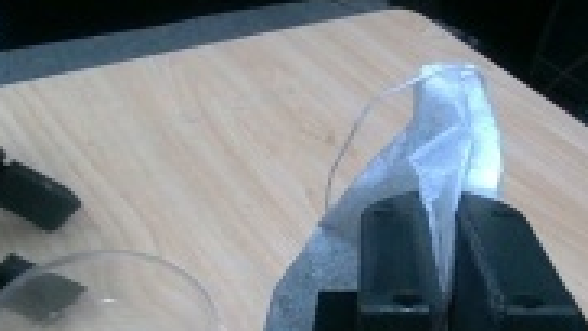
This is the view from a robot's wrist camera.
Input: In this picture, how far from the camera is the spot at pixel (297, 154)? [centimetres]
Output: I'd estimate 46.6 cm.
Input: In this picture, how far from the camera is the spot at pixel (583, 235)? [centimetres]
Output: I'd estimate 43.5 cm.
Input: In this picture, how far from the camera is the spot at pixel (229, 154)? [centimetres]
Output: I'd estimate 45.7 cm.
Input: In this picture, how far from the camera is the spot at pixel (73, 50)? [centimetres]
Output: I'd estimate 130.7 cm.
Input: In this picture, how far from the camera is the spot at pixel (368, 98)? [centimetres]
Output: I'd estimate 53.3 cm.
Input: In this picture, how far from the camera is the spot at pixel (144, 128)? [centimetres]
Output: I'd estimate 47.0 cm.
